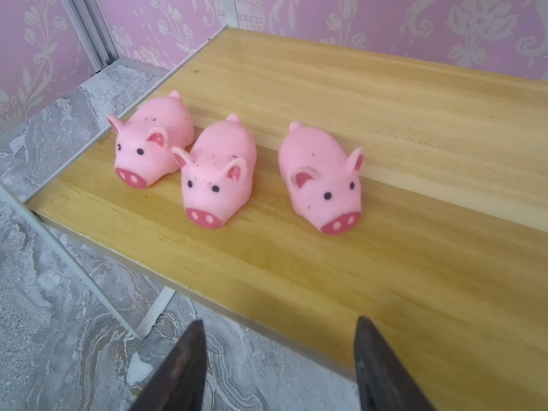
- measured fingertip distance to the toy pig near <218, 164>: 6.4 cm
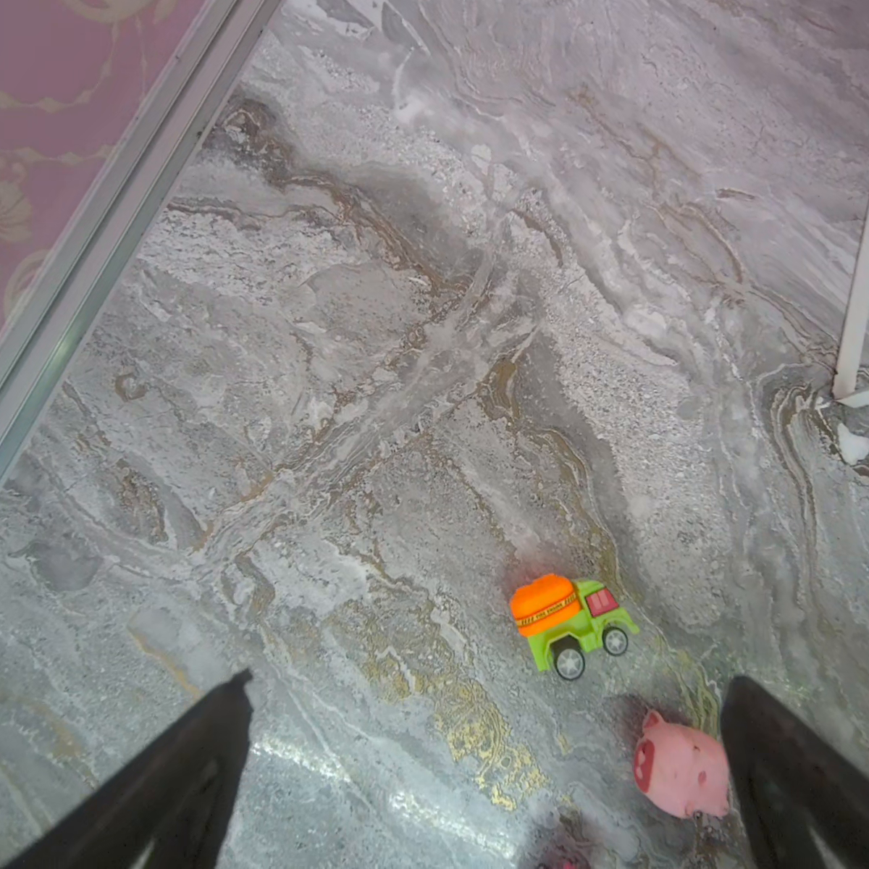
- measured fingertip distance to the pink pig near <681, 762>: 15.8 cm
